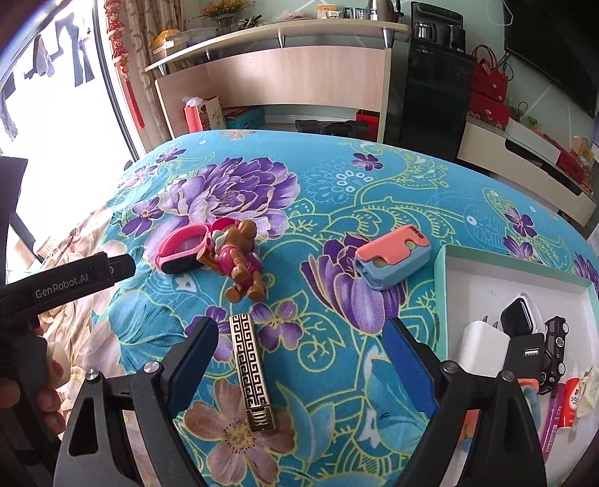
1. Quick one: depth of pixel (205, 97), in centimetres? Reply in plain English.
Pixel (205, 97) lies at roughly 121.4 cm from the camera.
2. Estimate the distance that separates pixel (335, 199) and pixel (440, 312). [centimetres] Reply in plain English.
The distance separating pixel (335, 199) and pixel (440, 312) is roughly 16.0 cm.
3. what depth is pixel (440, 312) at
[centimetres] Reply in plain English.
Seen from the camera, pixel (440, 312) lies at a depth of 14.3 cm.
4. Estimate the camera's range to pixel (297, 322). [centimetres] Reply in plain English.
Pixel (297, 322) is at a depth of 16.7 cm.
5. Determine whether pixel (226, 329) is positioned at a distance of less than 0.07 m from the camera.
Nope
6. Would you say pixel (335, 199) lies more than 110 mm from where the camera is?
Yep
